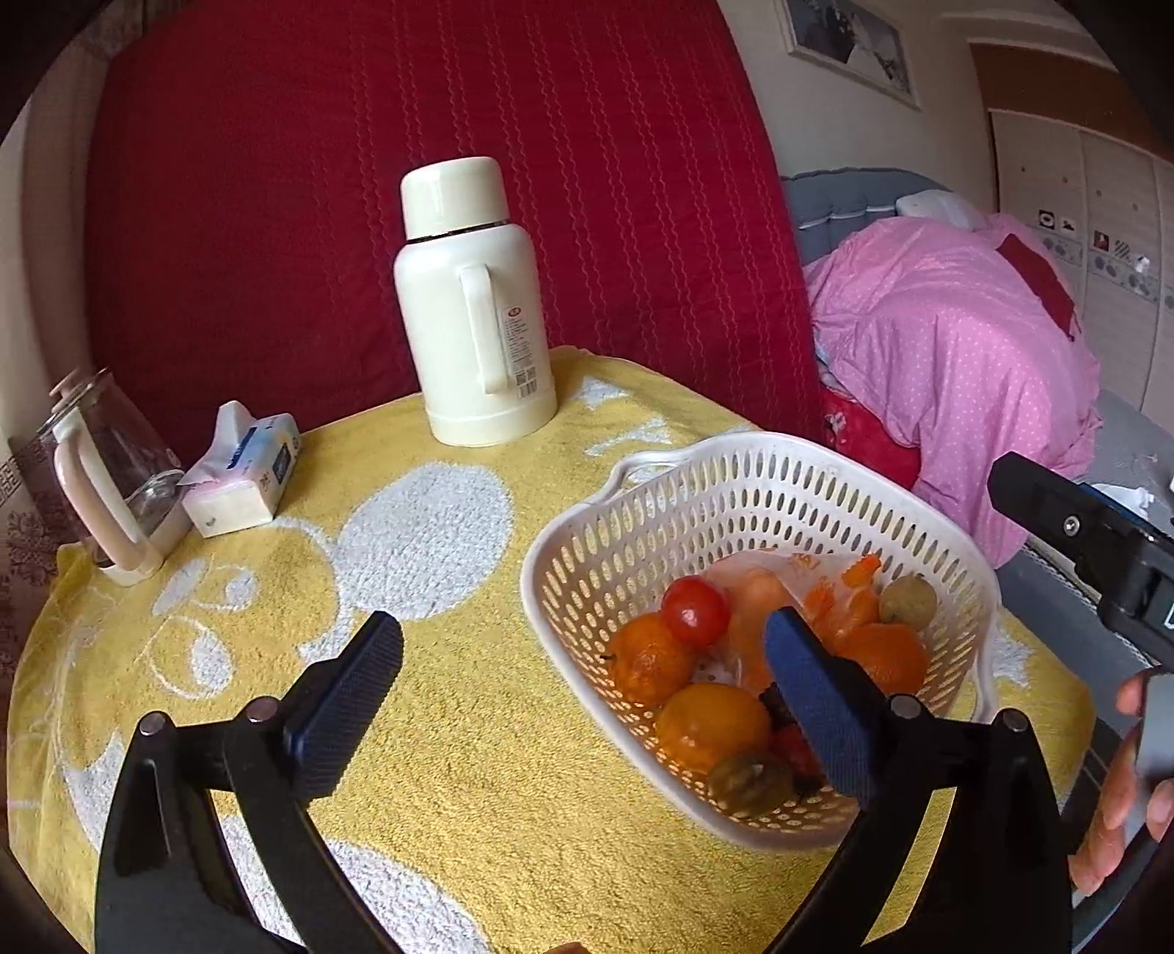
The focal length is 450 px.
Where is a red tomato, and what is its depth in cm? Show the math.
Pixel: (695, 610)
Edge pixels: (674, 636), (717, 589)
Size in the image = sqrt((717 - 674)**2 + (636 - 589)**2) = 64 px
Real size ~ 2.4 cm
Depth = focal length * real size / size in the image = 450 * 2.4 / 64 = 16.9 cm
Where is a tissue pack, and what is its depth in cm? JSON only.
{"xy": [242, 476], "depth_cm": 30.1}
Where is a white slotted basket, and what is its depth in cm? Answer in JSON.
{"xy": [646, 514], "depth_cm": 20.8}
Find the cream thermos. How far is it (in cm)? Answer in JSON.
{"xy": [469, 308], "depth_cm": 29.2}
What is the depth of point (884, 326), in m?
0.906
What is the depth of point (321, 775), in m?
0.061
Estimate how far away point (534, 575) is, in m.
0.161
